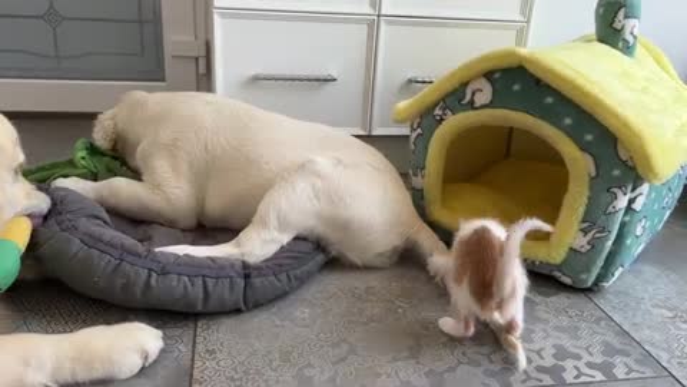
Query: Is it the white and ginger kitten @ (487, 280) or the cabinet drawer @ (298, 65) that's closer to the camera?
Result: The white and ginger kitten
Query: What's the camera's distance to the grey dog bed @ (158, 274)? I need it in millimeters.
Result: Roughly 1824 mm
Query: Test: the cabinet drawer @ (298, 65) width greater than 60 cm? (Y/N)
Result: N
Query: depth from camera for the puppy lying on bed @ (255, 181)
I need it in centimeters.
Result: Roughly 208.2 cm
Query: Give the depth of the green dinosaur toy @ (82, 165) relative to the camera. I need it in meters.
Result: Roughly 2.223 m
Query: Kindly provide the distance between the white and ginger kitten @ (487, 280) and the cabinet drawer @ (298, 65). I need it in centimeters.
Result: Roughly 91.9 cm
